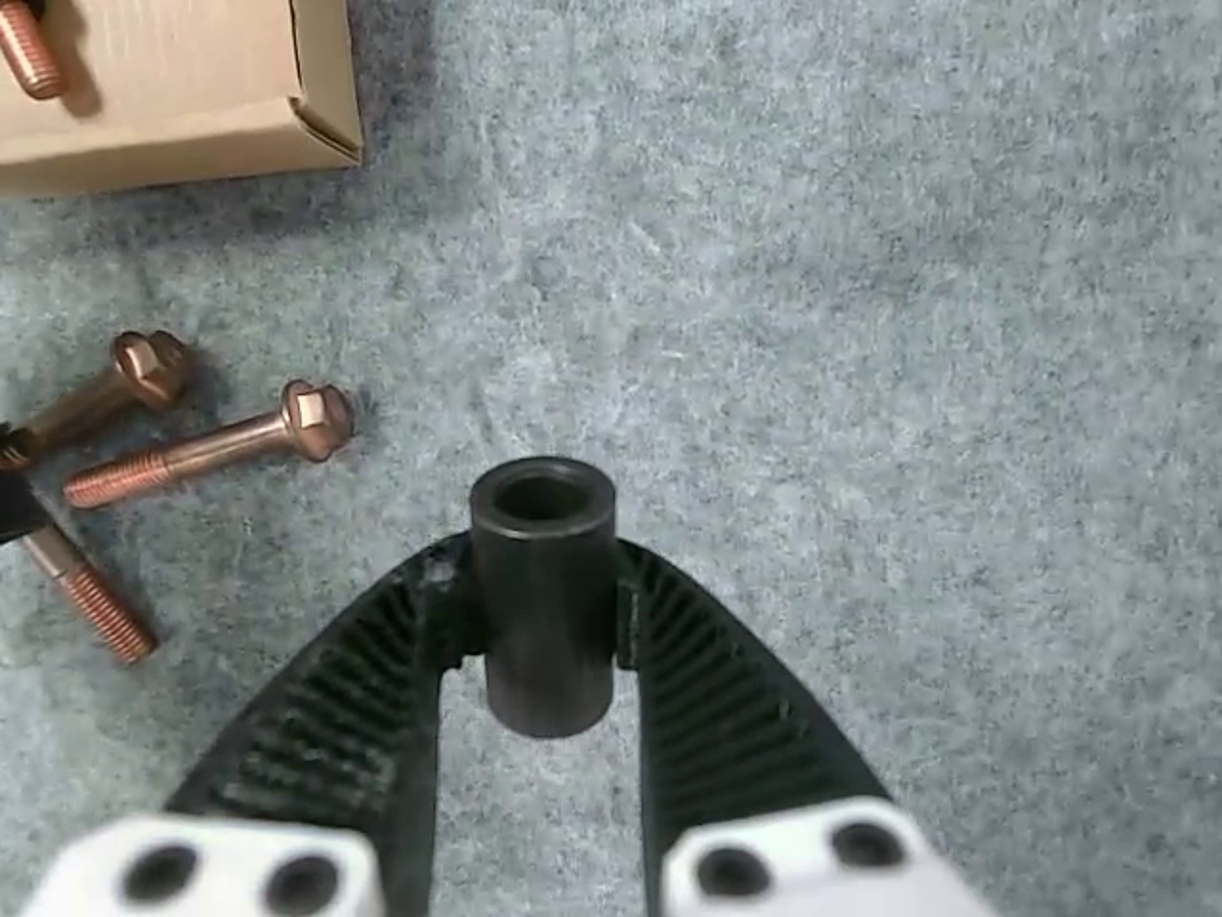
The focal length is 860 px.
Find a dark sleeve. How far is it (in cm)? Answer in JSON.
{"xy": [543, 574], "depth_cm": 11.6}
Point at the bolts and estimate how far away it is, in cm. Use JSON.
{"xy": [214, 442], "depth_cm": 20.7}
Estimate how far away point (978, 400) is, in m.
0.208
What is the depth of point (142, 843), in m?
0.075
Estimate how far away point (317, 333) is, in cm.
21.1
